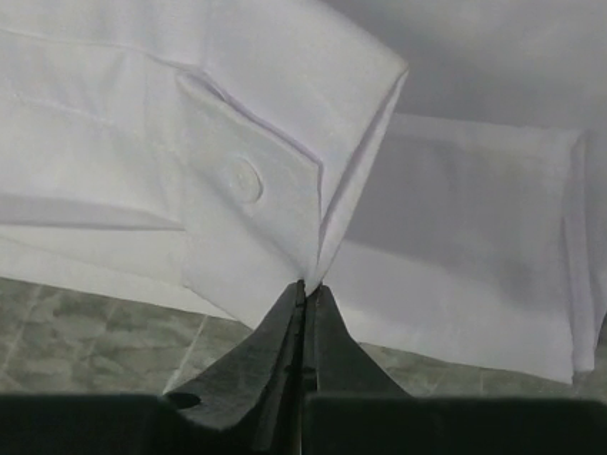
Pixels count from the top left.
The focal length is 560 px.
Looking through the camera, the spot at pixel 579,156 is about 191 millimeters away.
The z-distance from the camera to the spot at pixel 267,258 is 184 millimeters.
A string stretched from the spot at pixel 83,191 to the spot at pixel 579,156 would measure 190 millimeters.
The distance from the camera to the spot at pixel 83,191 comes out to 230 millimeters.
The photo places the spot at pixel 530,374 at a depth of 221 millimeters.
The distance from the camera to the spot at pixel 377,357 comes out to 236 millimeters.
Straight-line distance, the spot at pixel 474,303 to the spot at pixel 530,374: 38 millimeters.
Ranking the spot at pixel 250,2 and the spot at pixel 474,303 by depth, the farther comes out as the spot at pixel 474,303.
